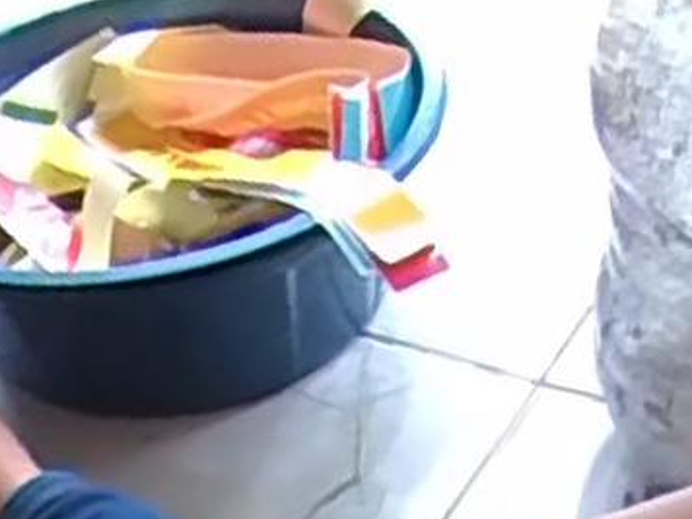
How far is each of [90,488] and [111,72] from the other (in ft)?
1.306

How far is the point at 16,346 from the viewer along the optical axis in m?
0.916

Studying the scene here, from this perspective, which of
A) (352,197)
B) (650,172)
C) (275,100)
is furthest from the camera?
(275,100)

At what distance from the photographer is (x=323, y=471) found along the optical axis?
0.865m

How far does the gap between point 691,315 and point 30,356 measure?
1.352 feet

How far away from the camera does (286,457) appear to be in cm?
87.1

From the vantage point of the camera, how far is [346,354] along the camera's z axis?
964mm

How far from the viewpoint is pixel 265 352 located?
91.5cm

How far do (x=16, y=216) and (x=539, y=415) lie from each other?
1.179 ft

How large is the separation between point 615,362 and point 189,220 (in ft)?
1.051

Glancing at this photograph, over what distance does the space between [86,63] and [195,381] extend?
11.36 inches

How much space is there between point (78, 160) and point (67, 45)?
0.108 metres

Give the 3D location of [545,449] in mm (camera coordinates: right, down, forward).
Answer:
(121, 115, 919)

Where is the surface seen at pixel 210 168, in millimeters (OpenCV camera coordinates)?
(-85, -57, 969)

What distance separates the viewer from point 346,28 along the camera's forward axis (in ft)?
3.435

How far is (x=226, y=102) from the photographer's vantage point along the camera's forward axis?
105.0cm

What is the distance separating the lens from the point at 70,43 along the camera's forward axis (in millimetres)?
1114

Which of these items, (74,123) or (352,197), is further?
(74,123)

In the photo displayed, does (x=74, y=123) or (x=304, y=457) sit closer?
(x=304, y=457)

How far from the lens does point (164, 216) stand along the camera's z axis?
3.247 feet

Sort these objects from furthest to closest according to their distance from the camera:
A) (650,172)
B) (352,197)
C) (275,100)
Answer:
1. (275,100)
2. (352,197)
3. (650,172)

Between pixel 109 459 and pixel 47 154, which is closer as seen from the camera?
pixel 109 459

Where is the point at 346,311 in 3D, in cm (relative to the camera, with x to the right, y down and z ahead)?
(0.1, 3.3, 97.1)
